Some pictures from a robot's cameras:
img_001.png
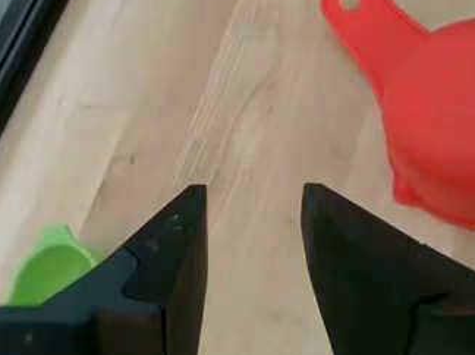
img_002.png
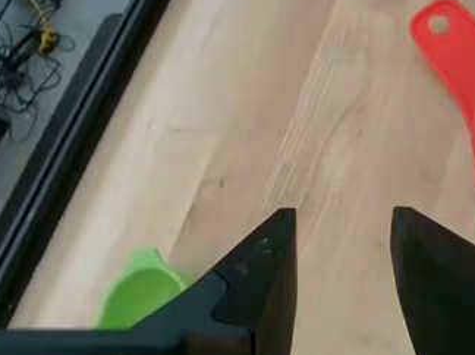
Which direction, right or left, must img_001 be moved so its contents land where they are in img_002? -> Right
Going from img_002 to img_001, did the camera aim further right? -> Yes
